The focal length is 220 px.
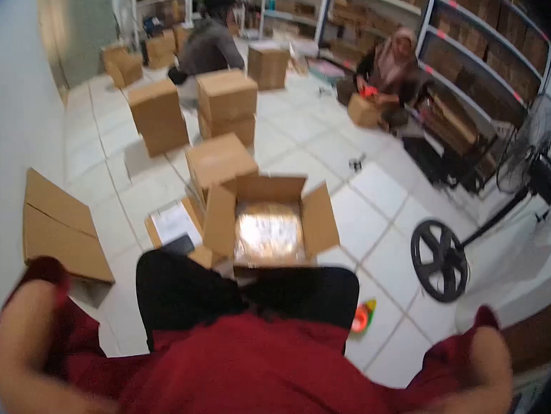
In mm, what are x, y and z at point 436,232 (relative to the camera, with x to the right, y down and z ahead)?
(839, 128, 900)

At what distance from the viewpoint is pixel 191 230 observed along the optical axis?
77.5 centimetres

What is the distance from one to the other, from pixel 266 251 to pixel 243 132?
23.05 inches

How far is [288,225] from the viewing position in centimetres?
68.9

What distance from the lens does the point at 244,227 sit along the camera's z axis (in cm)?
66.3

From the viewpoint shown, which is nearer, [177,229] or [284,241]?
[284,241]

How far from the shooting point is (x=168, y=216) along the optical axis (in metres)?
0.789

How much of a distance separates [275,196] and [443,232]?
3.695ft

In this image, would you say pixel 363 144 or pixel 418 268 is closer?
pixel 418 268

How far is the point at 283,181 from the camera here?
1.586 metres

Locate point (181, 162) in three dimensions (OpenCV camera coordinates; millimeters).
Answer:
(-428, -206, 927)

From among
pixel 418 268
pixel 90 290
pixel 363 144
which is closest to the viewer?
pixel 90 290

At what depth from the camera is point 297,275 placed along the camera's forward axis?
23.13 inches

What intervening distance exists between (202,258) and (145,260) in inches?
7.87

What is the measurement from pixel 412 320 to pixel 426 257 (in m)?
0.294

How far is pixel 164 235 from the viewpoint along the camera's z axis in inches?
29.32

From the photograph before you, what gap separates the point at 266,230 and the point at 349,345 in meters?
0.503

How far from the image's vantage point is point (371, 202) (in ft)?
3.141

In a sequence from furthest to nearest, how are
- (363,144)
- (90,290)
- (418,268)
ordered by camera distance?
(363,144) > (418,268) > (90,290)

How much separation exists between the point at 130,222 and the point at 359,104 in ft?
4.960

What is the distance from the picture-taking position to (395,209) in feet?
3.114

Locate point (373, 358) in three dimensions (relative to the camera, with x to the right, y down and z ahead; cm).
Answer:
(36.2, 53.8, 58.7)
